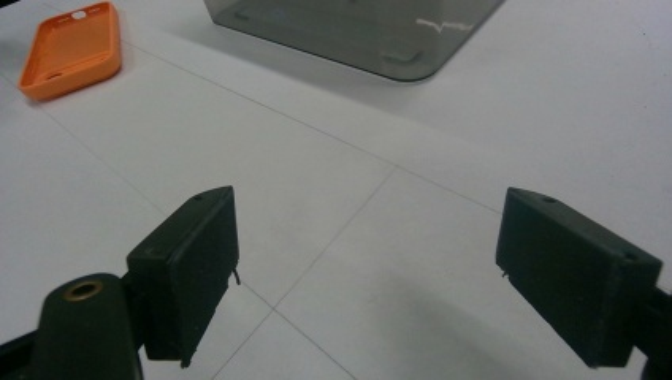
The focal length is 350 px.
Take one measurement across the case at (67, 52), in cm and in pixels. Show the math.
True size ≈ 8.1 cm
Edges: (24, 67), (119, 36)
Size in the image = √((119 - 24)² + (67 - 36)²) = 100 px
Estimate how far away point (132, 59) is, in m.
0.298
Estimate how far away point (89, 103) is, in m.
0.265
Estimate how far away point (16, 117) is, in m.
0.265
